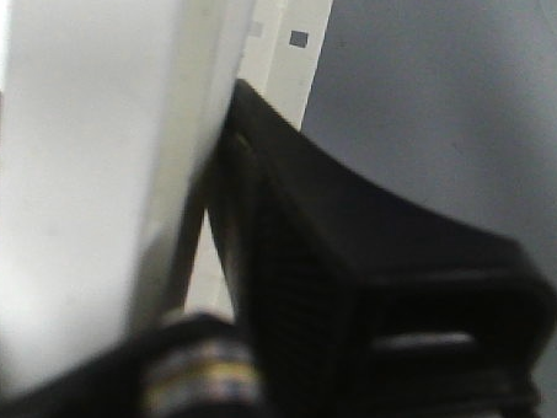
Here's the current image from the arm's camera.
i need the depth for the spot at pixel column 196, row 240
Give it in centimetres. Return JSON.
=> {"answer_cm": 11.8}
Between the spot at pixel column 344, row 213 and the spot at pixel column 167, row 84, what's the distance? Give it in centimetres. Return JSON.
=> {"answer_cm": 2.7}
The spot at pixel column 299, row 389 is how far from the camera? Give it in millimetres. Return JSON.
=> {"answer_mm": 77}
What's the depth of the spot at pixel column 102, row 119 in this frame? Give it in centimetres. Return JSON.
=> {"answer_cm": 7.5}
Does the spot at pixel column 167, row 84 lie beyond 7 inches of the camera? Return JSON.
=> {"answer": false}
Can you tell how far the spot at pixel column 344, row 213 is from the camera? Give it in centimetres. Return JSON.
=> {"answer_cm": 7.3}
